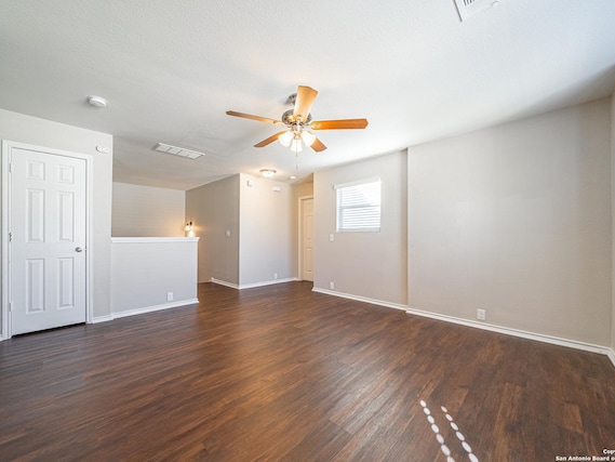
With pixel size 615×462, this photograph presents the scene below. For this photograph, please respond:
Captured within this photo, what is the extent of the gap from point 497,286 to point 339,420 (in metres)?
2.63

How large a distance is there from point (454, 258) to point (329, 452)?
9.55 ft

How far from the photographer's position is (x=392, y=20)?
1.60m

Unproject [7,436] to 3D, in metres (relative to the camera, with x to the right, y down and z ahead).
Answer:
(-1.73, 1.18, 1.39)

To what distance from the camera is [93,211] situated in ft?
10.6

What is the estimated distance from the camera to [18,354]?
2338 mm

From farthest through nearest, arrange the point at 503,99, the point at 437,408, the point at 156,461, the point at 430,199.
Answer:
1. the point at 430,199
2. the point at 503,99
3. the point at 437,408
4. the point at 156,461

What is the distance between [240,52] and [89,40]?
3.46 ft

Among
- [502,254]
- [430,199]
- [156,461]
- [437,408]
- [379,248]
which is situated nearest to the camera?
[156,461]

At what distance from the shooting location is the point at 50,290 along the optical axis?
294 centimetres

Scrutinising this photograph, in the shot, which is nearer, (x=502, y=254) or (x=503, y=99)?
(x=503, y=99)

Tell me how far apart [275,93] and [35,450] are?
2.95 m

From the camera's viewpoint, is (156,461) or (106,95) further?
(106,95)

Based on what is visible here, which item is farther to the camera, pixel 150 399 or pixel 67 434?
pixel 150 399

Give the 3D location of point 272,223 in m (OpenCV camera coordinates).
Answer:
(-0.86, -0.19, 6.08)

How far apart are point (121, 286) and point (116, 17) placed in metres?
3.26

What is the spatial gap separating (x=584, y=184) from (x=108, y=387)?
473 cm

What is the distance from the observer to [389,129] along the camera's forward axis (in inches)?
126

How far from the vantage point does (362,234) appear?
14.8ft

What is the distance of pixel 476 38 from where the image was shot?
1758mm

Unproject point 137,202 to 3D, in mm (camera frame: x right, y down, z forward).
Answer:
(-4705, -778, 6757)

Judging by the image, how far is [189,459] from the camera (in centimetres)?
127

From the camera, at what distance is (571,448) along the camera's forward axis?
1.40 m
